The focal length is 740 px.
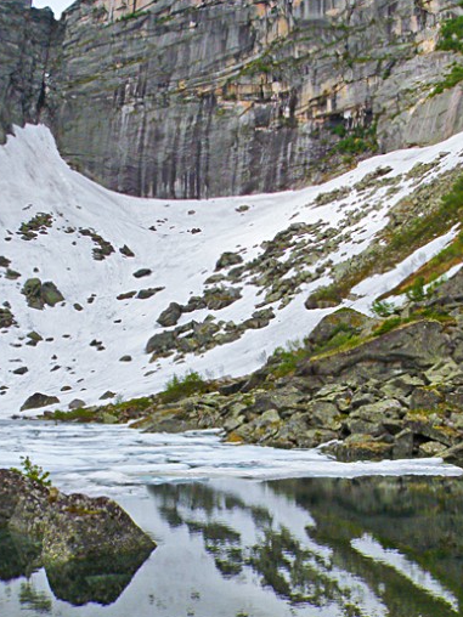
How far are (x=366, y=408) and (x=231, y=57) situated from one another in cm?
6755

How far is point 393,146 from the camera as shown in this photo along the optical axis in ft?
208

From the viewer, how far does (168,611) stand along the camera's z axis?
6.96 m

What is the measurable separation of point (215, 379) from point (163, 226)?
1585 inches

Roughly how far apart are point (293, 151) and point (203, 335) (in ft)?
124

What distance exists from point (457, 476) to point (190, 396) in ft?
61.7

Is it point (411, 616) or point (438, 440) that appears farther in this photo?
point (438, 440)

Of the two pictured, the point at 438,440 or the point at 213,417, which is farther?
the point at 213,417

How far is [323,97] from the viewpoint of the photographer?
73469mm

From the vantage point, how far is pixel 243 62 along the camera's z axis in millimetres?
80676

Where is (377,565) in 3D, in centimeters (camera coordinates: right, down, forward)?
(171, 302, 836)

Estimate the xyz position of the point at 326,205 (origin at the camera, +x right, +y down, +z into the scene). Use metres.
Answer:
(7.38, -7.81, 58.05)

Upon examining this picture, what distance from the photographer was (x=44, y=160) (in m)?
81.4

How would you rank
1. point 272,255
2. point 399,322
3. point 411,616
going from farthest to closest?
point 272,255, point 399,322, point 411,616

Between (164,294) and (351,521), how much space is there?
44.3 m

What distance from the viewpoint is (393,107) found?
66.6m

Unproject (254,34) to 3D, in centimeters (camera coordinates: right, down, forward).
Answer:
(257, -2835, 8100)

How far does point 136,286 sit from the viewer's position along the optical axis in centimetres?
5887

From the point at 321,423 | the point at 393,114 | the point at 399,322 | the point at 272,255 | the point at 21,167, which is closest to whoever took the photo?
the point at 321,423

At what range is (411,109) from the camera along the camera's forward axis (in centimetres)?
6323

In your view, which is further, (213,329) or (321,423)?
(213,329)

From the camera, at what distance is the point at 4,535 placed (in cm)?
1094

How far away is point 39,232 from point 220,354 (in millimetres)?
35123
